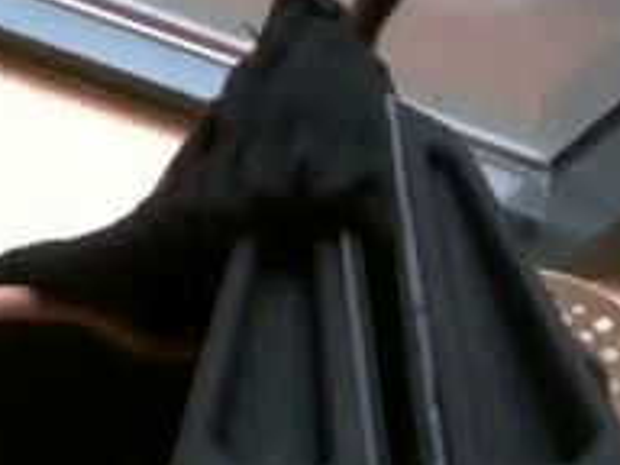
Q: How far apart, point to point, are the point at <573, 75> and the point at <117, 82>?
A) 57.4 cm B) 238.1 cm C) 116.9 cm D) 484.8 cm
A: A) 57.4 cm
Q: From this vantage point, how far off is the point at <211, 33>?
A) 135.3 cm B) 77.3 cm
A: A) 135.3 cm
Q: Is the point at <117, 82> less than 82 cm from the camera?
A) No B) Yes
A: A) No
